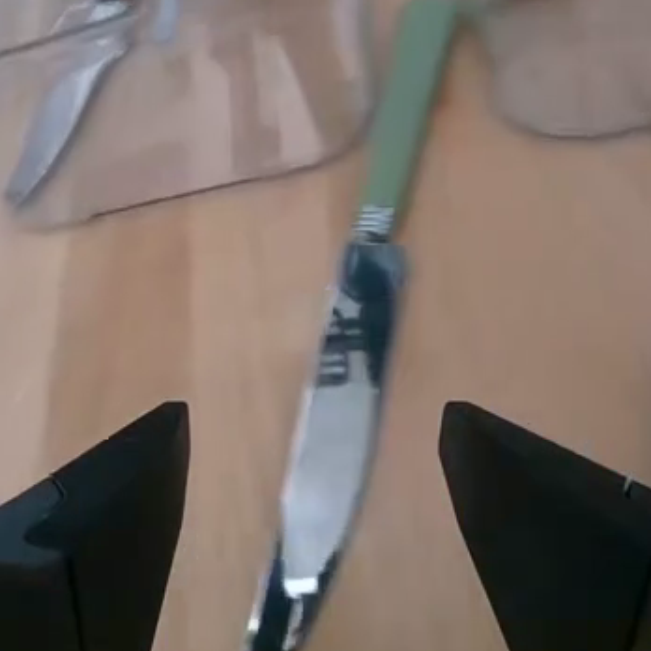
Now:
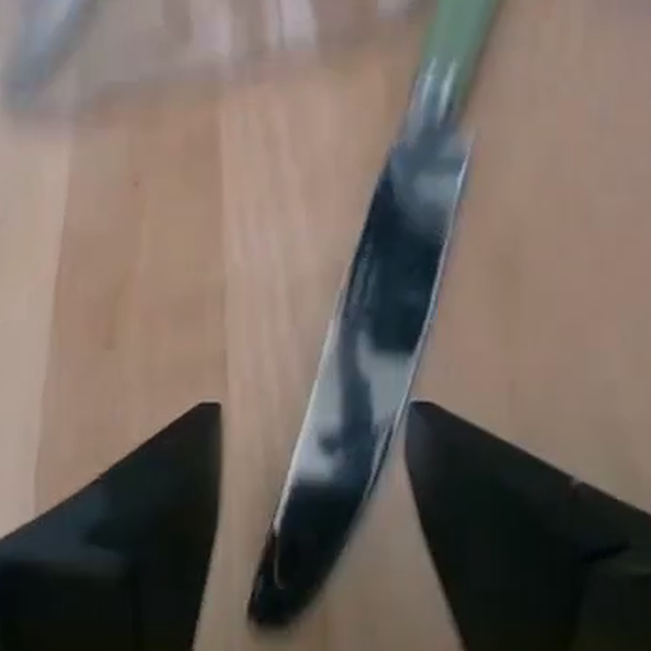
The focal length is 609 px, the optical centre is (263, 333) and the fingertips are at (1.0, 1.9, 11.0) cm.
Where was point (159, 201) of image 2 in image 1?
[139, 301]
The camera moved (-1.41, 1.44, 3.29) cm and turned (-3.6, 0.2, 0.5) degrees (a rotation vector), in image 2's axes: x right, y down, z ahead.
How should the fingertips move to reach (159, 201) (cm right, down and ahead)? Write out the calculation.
In image 1: (139, 301)
Lens distortion: small
Without the rotation = (139, 301) rotated by (3.6, -0.2, -0.5) degrees = (136, 264)
Parallax in y = 264 - 201 = 63 px
Pixels from centre = 264 - 333 = -69 px
Depth = (focal length · move down - pixels from centre · move ahead) / parallax = (609 · 1.44 - (-69) · 3.29) / 63 = (876.96 - (-227.01)) / 63 = 1103.97 / 63 = 17.5 cm
Right of the camera = (x - centre x) · depth / focal length = (159 - 263) · 17.5 / 609 = -3.0 cm
Down from the camera = (y - centre y) · depth / focal length = (201 - 333) · 17.5 / 609 = -3.8 cm
From the fingertips = (right, down, depth) - fingertips = (-3.0, -3.8, 17.5) - (1.0, 1.9, 11.0) = (-4.0, -5.7, 6.5) cm
If I closed now, would that point be between the fingertips? no
